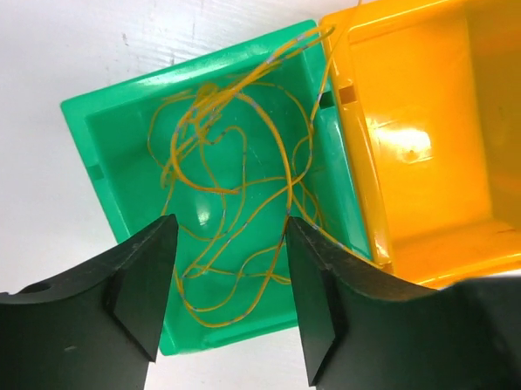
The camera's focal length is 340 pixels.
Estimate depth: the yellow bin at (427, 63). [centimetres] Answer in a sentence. It's roughly 21.9 cm from the lens.
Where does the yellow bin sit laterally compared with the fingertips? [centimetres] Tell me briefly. Estimate: 12.5 cm to the right.
